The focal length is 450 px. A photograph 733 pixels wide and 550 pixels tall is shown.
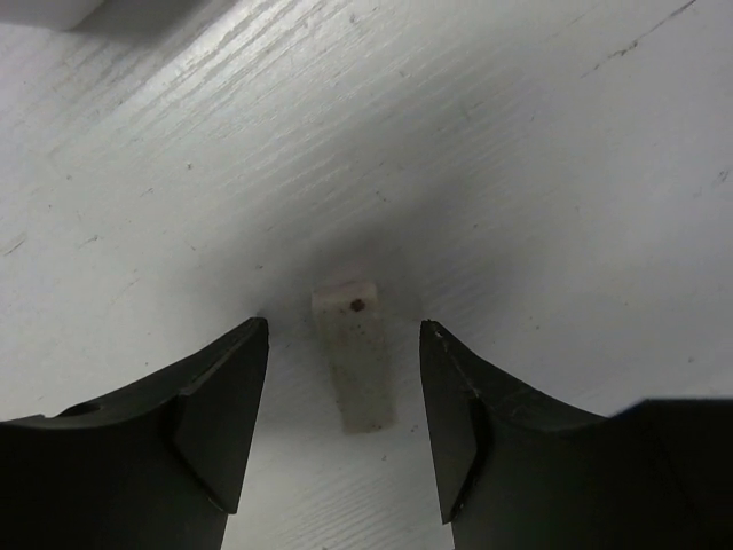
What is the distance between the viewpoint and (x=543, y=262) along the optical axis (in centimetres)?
14.6

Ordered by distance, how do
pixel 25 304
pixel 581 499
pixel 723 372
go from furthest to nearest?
pixel 723 372, pixel 25 304, pixel 581 499

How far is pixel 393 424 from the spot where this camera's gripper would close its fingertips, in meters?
0.040

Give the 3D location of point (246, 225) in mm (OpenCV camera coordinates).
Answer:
(-34, -16, 137)

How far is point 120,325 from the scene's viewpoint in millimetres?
149

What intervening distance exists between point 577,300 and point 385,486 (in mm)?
106

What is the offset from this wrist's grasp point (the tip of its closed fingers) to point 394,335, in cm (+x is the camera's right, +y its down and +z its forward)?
(1.8, 0.2, 0.5)

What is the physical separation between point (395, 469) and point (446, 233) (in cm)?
10.1

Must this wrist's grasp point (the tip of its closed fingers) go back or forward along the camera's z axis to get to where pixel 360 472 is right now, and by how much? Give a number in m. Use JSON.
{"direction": "forward", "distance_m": 0.032}

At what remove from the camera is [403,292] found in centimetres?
14.8

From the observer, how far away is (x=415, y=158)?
13.0cm

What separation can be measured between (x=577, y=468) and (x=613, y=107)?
116 millimetres

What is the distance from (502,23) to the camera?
0.117 m

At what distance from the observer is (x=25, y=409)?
0.531ft

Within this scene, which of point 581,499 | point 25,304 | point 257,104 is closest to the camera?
point 581,499

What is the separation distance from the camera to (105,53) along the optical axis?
0.380 feet

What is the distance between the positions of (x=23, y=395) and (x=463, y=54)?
0.604ft

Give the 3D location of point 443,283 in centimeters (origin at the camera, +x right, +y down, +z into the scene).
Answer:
(2.8, 0.1, 14.7)

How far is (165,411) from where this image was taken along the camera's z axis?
0.075 meters

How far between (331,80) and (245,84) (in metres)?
0.023

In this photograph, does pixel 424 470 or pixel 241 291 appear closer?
pixel 241 291

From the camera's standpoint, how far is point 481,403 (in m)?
0.078

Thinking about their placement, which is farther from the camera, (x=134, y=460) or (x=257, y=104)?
(x=257, y=104)

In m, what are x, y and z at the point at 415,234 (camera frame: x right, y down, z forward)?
(0.018, -0.014, 0.140)

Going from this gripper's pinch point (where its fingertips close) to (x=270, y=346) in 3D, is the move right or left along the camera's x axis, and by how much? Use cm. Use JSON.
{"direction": "left", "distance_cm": 2.5}

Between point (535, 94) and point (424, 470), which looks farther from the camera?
point (424, 470)

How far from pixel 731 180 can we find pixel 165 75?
169 mm
